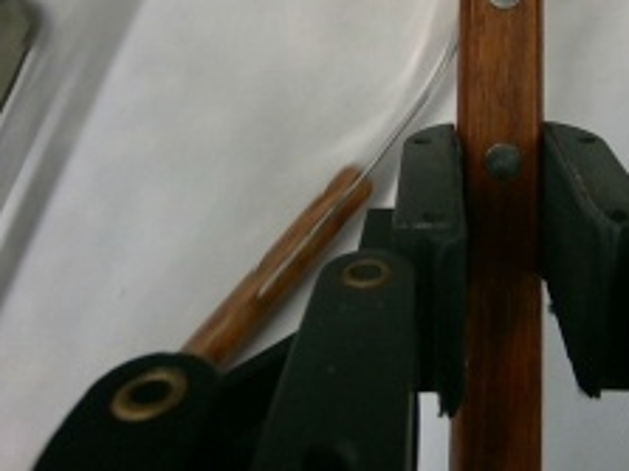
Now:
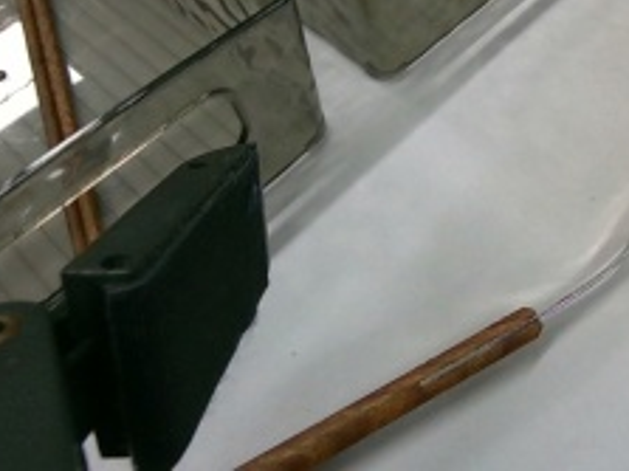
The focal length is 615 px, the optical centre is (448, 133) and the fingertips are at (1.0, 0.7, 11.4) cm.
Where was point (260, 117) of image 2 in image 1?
out of view
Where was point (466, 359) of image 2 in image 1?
[298, 251]
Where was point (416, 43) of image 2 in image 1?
out of view
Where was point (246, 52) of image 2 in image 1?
out of view
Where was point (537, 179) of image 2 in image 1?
out of view
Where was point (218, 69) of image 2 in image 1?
out of view
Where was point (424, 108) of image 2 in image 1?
out of view
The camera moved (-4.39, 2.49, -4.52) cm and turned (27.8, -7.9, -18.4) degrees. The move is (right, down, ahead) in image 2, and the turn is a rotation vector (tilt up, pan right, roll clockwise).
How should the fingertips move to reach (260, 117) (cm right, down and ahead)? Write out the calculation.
Match in image 1: out of view, so can't triangulate
Depth: about 20.5 cm
Right of the camera = (x - centre x) * depth / focal length = (260 - 448) * 20.5 / 615 = -6.3 cm
Down from the camera = (y - centre y) * depth / focal length = (117 - 133) * 20.5 / 615 = -0.5 cm
Offset = (right, down, depth) - fingertips = (-6.3, -0.5, 20.5) - (1.0, 0.7, 11.4) = (-7.3, -1.2, 9.1) cm
Is that point where the fingertips would close? no
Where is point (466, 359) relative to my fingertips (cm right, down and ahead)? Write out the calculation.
Match in image 1: (298, 251)
Lens distortion: small
Without the rotation = (298, 251) rotated by (-27.8, 7.9, 18.4) degrees = (273, 551)
Shift in x = 273 - 466 = -193 px
Pixels from centre = 273 - 448 = -175 px
Depth = (focal length * move right - pixels from centre * move ahead) / shift = (615 * (-4.39) - (-175) * (-4.52)) / (-193) = (-2699.85 - 791) / (-193) = -3490.85 / (-193) = 18.1 cm
Right of the camera = (x - centre x) * depth / focal length = (466 - 448) * 18.1 / 615 = 0.5 cm
Down from the camera = (y - centre y) * depth / focal length = (359 - 133) * 18.1 / 615 = 6.7 cm
Offset = (right, down, depth) - fingertips = (0.5, 6.7, 18.1) - (1.0, 0.7, 11.4) = (-0.5, 6.0, 6.7) cm
Is that point where the fingertips would close? no
